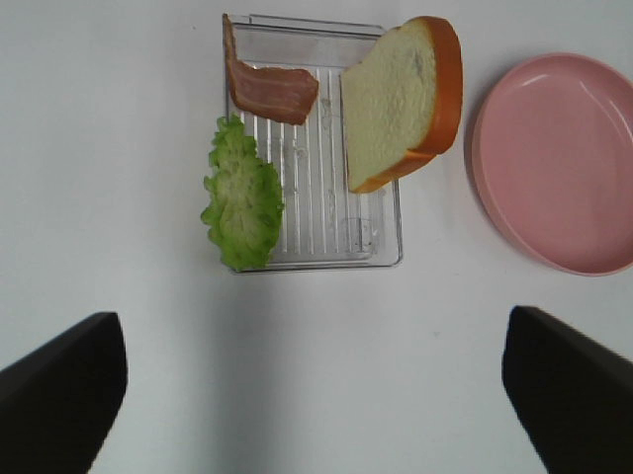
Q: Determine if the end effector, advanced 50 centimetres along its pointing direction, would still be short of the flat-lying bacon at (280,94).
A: Nope
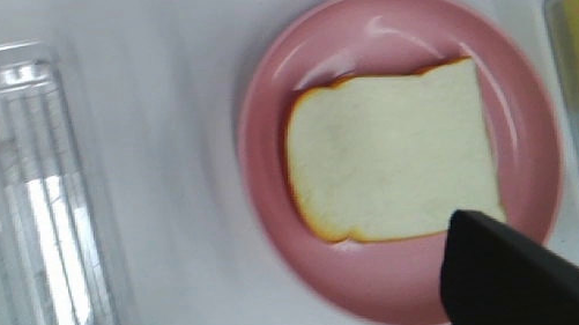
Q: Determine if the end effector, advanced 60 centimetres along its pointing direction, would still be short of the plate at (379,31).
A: Nope
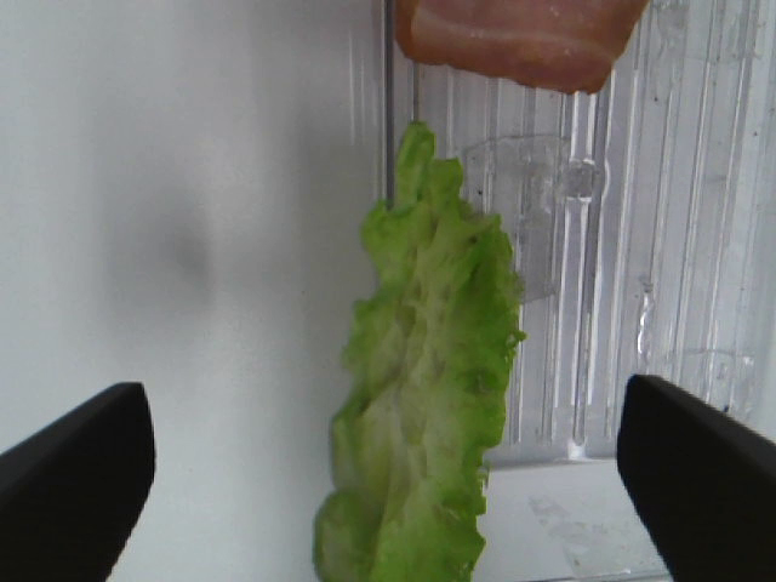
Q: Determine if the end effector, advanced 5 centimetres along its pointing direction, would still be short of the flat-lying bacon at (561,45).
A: Yep
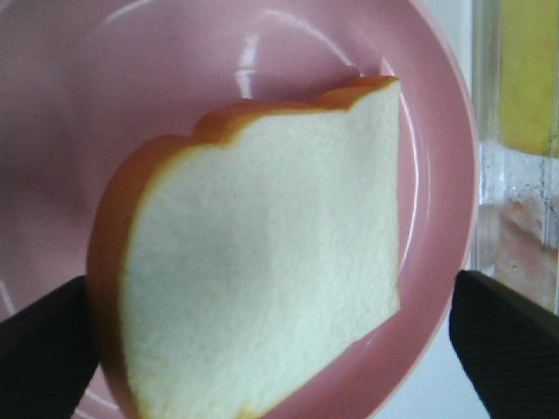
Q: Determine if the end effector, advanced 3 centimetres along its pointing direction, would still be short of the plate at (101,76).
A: Yep
